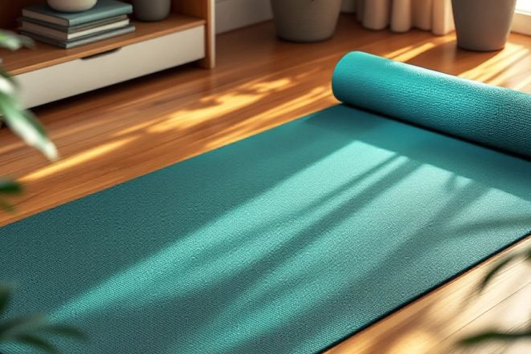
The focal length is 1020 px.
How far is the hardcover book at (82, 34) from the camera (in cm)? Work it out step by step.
Endpoints: (20, 25), (128, 24)
Physical size ≈ 36.8 cm
Size in pixels = √((128 − 20)² + (25 − 24)²) = 108 px
Distance = focal length × physical size ÷ size in pixels = 1020 × 36.8 ÷ 108 = 347.6 cm
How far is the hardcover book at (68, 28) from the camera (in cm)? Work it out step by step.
Endpoints: (19, 21), (129, 20)
Physical size ≈ 37.8 cm
Size in pixels = √((129 − 19)² + (21 − 20)²) = 110 px
Distance = focal length × physical size ÷ size in pixels = 1020 × 37.8 ÷ 110 = 350.5 cm
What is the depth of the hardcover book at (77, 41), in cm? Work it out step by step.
Endpoints: (20, 33), (135, 27)
Physical size ≈ 39.5 cm
Size in pixels = √((135 − 20)² + (33 − 27)²) = 115 px
Distance = focal length × physical size ÷ size in pixels = 1020 × 39.5 ÷ 115 = 350.3 cm
